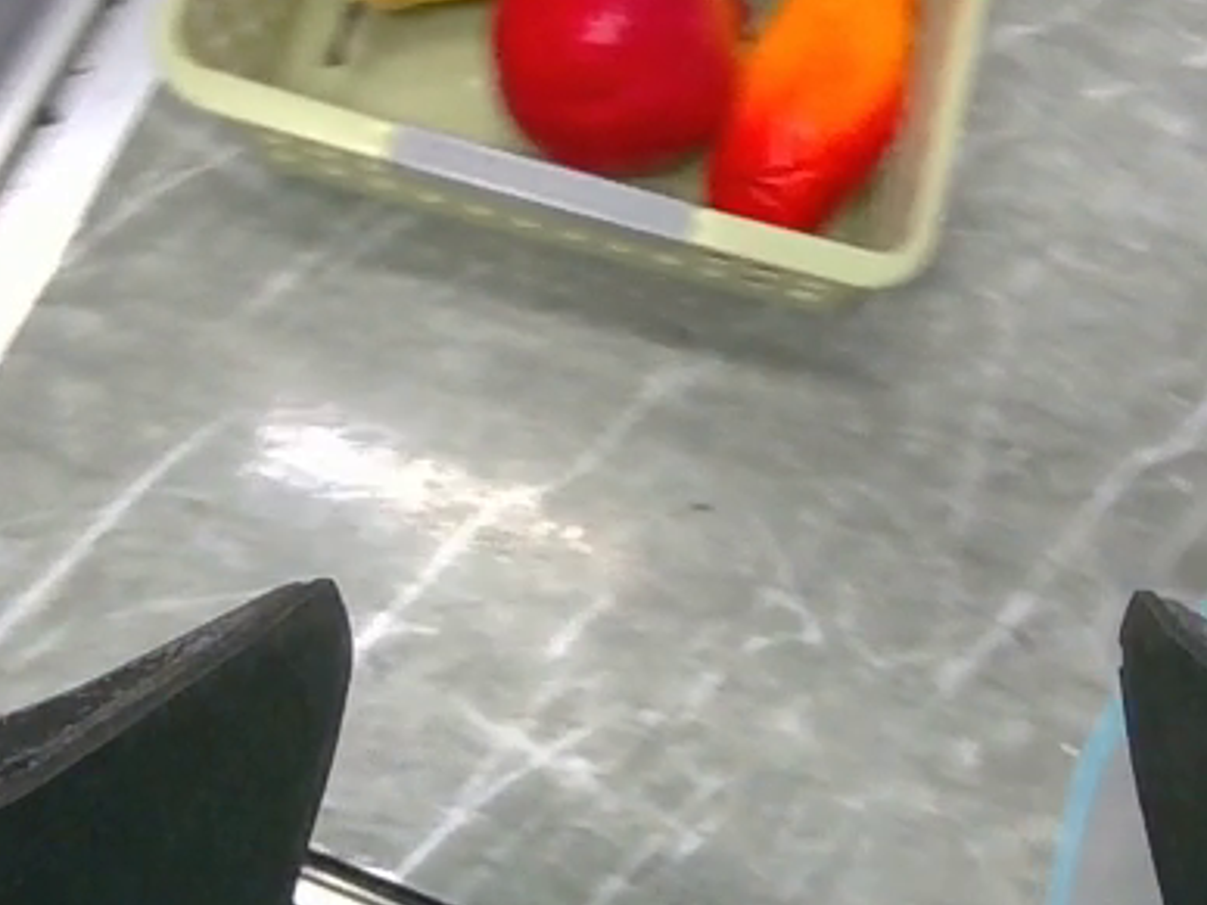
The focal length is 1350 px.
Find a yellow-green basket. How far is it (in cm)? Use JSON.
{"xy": [437, 147], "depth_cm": 34.7}
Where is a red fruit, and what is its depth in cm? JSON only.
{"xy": [620, 13], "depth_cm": 37.6}
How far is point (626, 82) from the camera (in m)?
0.379
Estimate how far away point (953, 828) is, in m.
0.431
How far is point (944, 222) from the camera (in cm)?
46.2
